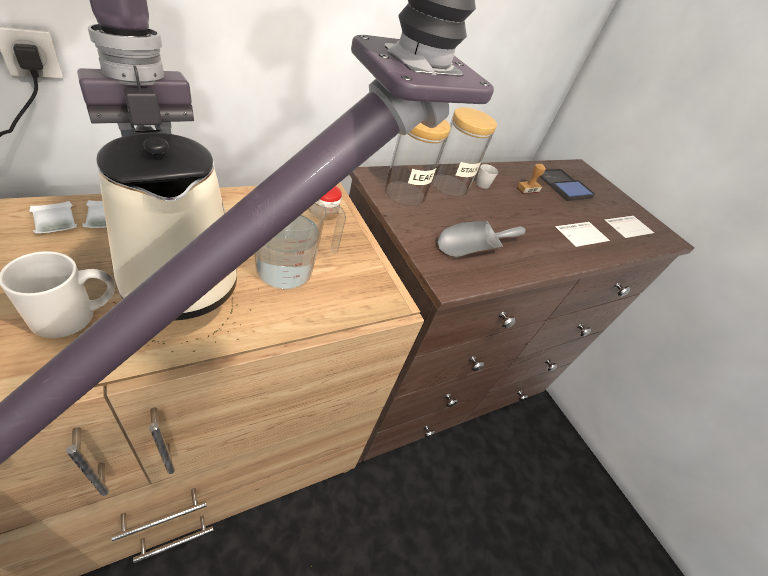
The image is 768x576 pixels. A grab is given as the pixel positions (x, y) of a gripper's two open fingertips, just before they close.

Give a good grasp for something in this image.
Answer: [[28, 224], [79, 215]]

